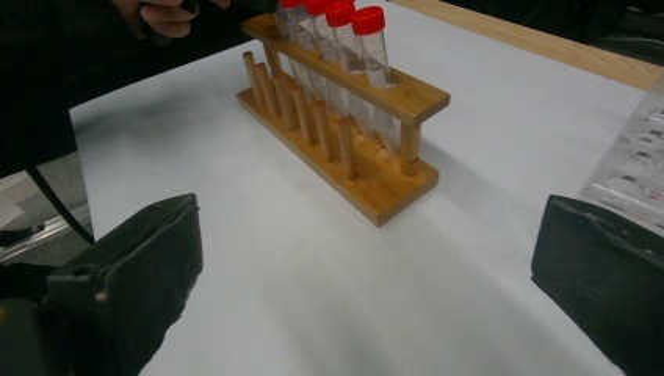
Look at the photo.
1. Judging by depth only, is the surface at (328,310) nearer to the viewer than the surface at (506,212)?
yes
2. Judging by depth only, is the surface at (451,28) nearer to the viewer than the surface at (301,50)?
no
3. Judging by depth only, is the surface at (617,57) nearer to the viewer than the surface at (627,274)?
no
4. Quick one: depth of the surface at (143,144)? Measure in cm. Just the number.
37.1
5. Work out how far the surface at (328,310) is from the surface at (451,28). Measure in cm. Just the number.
43.0
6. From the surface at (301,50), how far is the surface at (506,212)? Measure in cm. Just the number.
21.3
